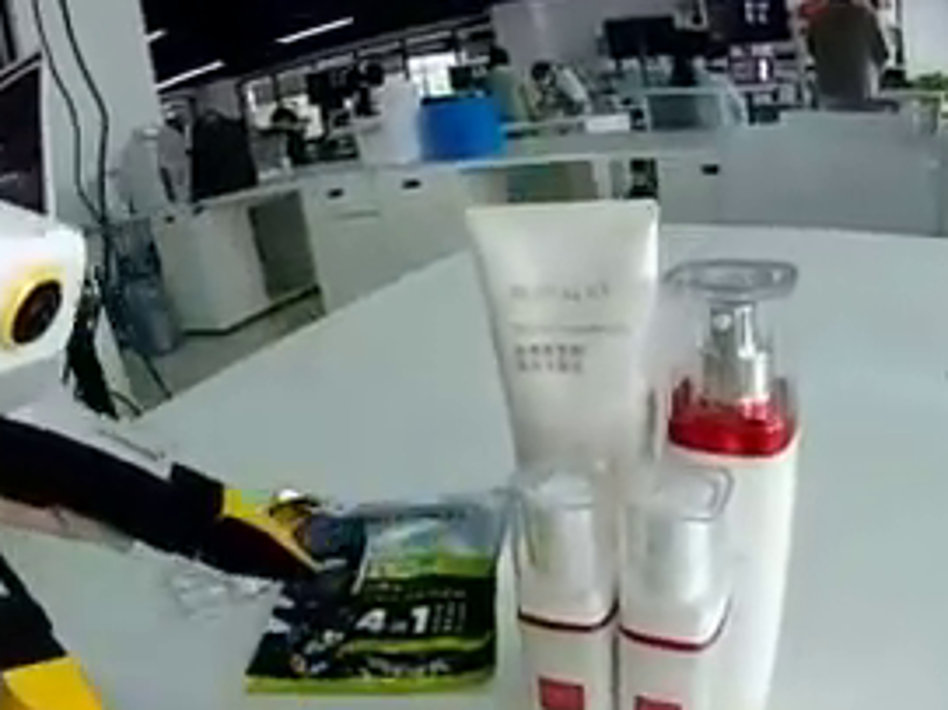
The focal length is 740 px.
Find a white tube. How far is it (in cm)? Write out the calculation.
Location: (564, 271)
Endpoints: (494, 335), (645, 335)
Size in the image = 645 - 494 = 151 px
Actual size ~ 4.7 cm
Distance from the camera = focal length * actual size / size in the image = 740 * 4.7 / 151 = 23.0 cm
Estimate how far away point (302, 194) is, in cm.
304.2
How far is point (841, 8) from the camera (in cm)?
281.5
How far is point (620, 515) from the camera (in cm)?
19.2
